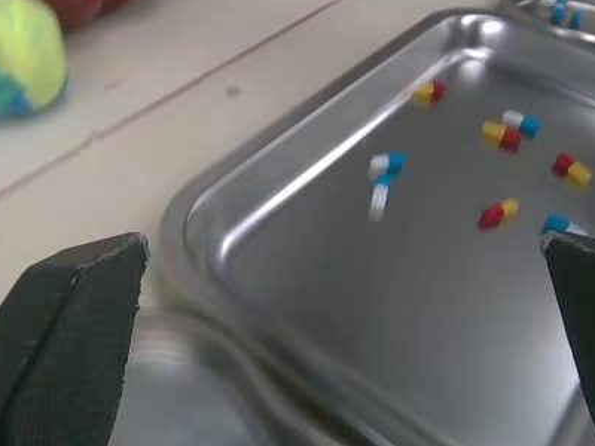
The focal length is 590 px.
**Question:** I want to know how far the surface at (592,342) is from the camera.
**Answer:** Approximately 0.086 meters.

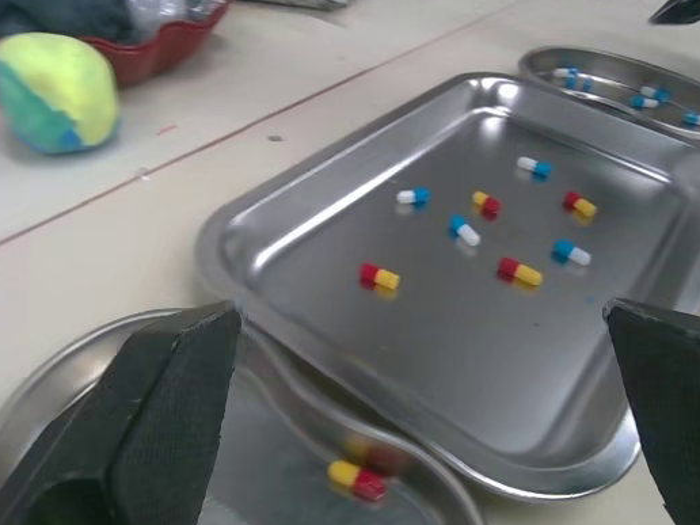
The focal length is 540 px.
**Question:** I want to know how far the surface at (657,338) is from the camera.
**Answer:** Approximately 0.081 meters.

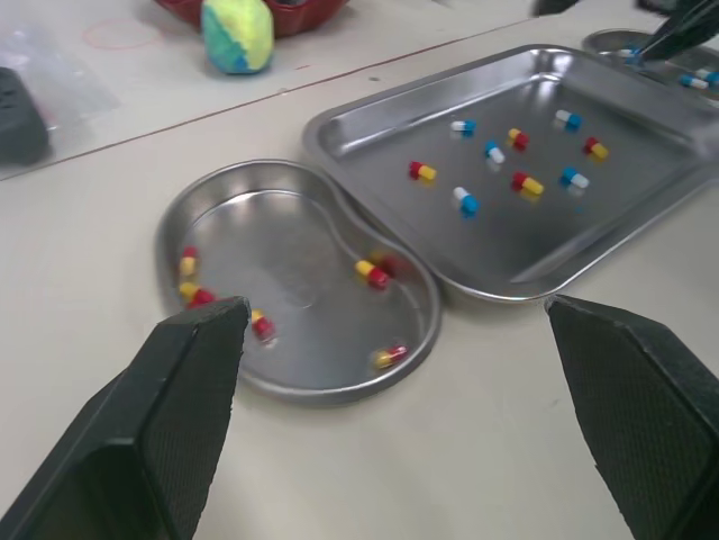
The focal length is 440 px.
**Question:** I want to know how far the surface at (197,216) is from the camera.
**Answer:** Approximately 0.269 meters.

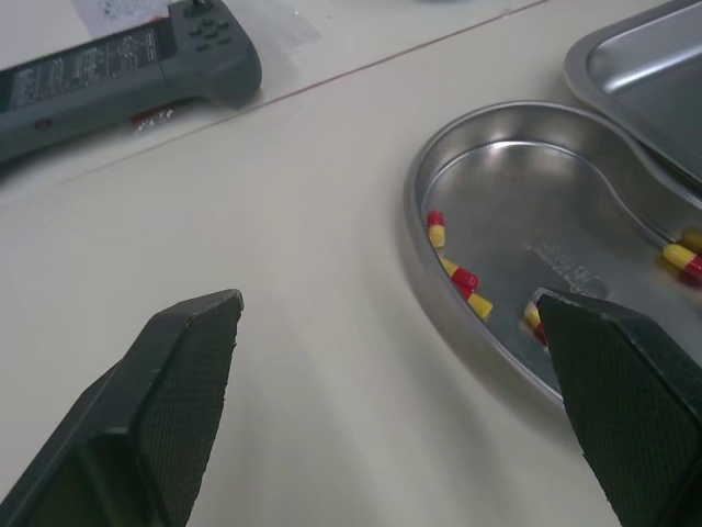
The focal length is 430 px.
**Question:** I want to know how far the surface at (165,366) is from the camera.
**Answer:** Approximately 0.064 meters.

